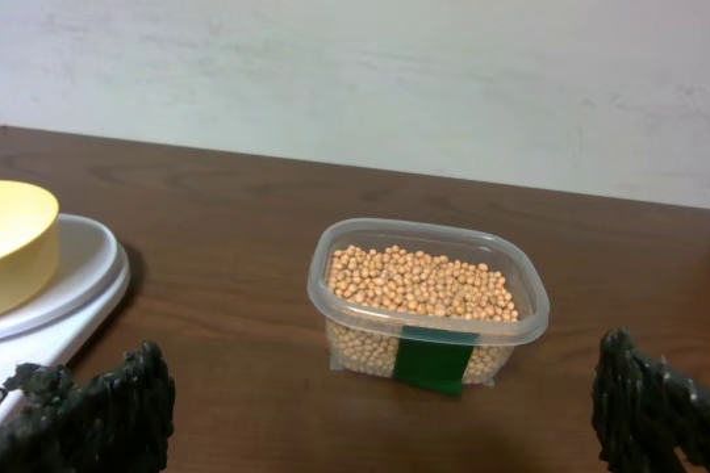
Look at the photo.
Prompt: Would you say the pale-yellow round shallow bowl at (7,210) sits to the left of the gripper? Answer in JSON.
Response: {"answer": true}

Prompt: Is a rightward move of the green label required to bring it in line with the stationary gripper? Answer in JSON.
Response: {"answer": false}

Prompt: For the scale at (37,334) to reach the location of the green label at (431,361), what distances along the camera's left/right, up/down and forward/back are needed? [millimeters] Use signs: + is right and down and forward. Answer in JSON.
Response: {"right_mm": 247, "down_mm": 20, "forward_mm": 11}

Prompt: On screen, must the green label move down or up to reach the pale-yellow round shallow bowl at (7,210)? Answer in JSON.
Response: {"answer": "up"}

